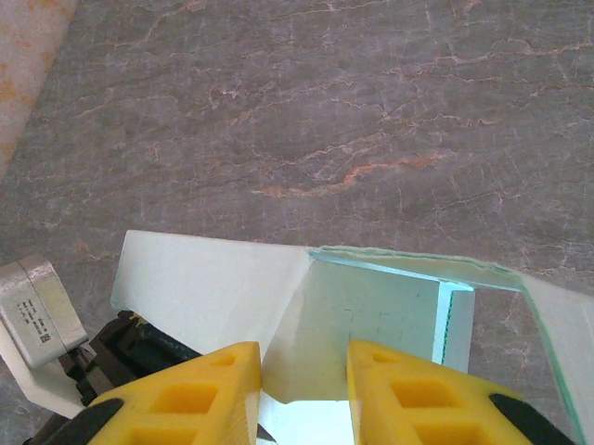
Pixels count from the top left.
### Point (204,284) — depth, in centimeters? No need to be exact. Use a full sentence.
The camera sees point (204,284) at a depth of 13 cm.

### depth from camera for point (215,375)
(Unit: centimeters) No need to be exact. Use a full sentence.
In camera coordinates, point (215,375) has a depth of 7 cm.

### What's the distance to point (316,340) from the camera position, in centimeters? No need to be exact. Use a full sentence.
Along the camera's viewing axis, point (316,340) is 10 cm out.

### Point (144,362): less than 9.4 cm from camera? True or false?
false

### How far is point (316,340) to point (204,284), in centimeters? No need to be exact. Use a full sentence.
In the real scene, point (316,340) and point (204,284) are separated by 6 cm, point to point.

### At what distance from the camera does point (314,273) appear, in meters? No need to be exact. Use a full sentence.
The distance between the lens and point (314,273) is 0.10 m.

